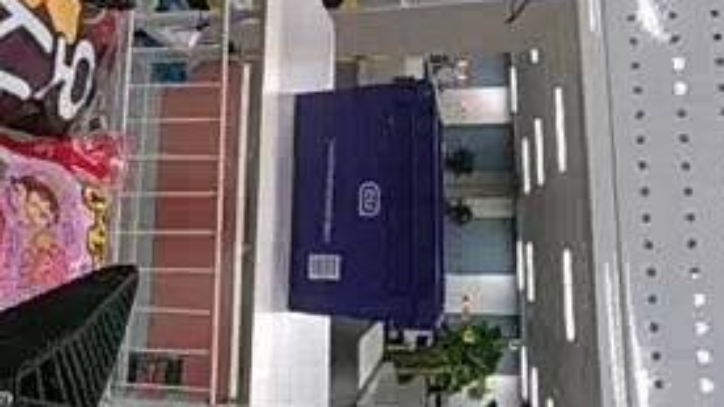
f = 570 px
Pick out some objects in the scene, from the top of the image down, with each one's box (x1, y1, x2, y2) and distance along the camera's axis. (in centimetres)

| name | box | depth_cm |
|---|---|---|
| dark blue box | [289, 81, 446, 328] | 124.9 |
| green potted plant | [386, 323, 509, 399] | 801.4 |

